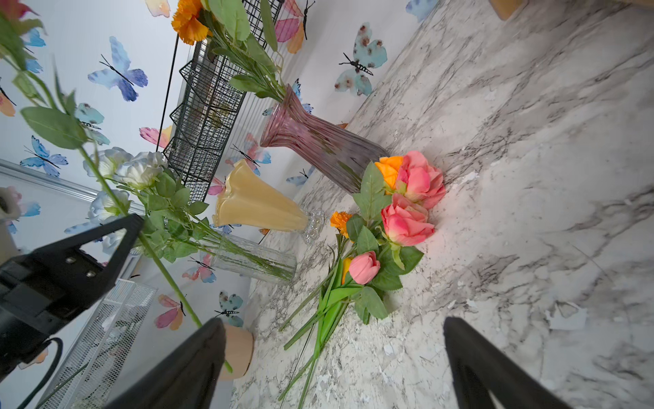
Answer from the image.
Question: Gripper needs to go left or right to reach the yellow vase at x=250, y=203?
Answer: Left.

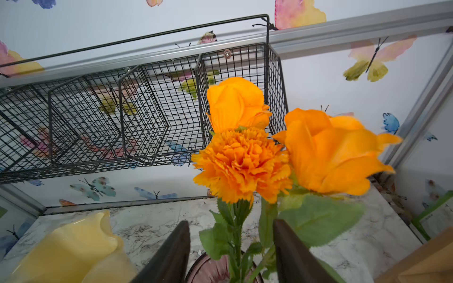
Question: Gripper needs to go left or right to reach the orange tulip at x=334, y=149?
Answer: Right.

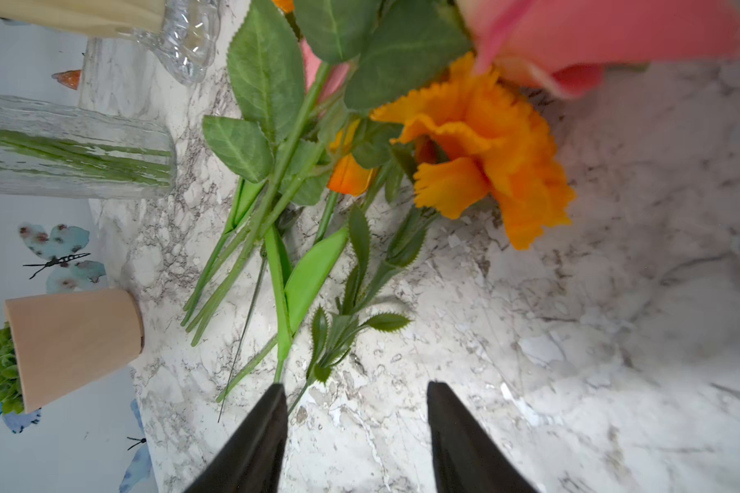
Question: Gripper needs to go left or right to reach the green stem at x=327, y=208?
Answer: Left.

